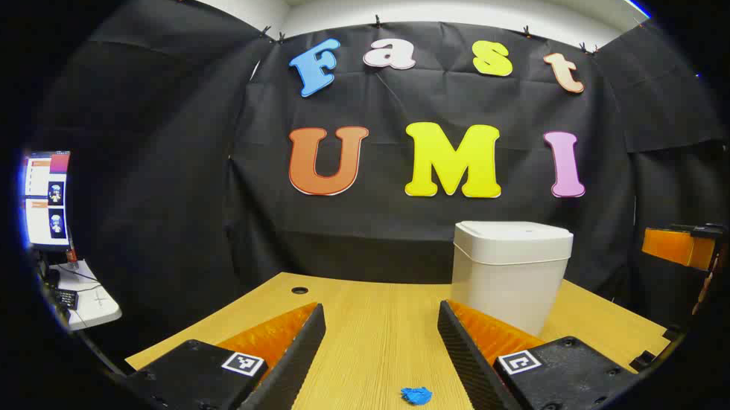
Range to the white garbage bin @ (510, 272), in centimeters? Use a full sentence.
The white garbage bin @ (510, 272) lies at roughly 28.0 cm from the camera.

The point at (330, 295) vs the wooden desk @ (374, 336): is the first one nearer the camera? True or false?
false

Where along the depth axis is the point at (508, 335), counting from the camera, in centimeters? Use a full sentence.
The distance from the camera to the point at (508, 335) is 7.8 cm.

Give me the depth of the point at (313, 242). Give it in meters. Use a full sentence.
From the lens, the point at (313, 242) is about 0.786 m away.

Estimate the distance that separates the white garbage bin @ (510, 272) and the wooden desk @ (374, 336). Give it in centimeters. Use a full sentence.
The white garbage bin @ (510, 272) and the wooden desk @ (374, 336) sit about 31.8 cm from each other.

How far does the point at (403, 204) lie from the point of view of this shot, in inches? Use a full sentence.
The distance from the camera to the point at (403, 204) is 30.2 in.

